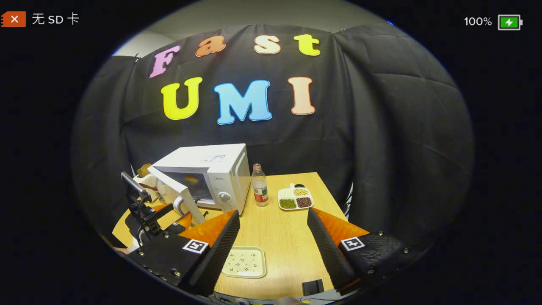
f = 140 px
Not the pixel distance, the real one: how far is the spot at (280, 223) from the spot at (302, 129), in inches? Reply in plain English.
A straight line from the spot at (280, 223) to the spot at (302, 129) would be 25.6 inches long.
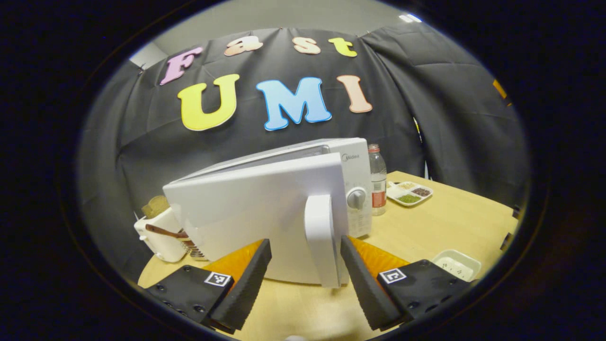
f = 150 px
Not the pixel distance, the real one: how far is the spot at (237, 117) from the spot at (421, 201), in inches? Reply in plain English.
A straight line from the spot at (237, 117) to the spot at (421, 201) would be 34.3 inches long.
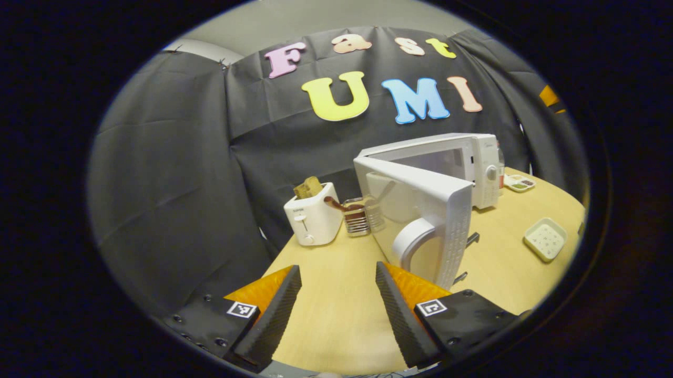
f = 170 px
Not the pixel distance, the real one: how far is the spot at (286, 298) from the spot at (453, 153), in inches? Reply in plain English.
A straight line from the spot at (286, 298) to the spot at (453, 153) would be 22.0 inches long.
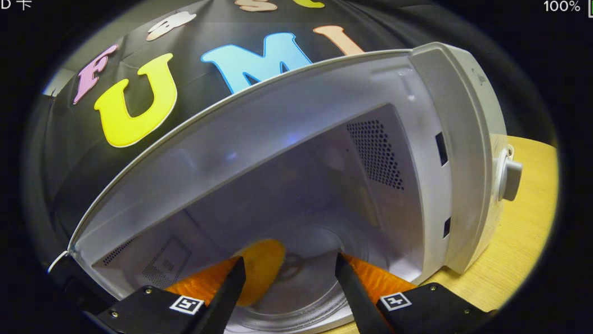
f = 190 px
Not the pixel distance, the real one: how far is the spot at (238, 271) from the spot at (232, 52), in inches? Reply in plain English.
A straight line from the spot at (238, 271) to the spot at (232, 52) would be 25.5 inches long.
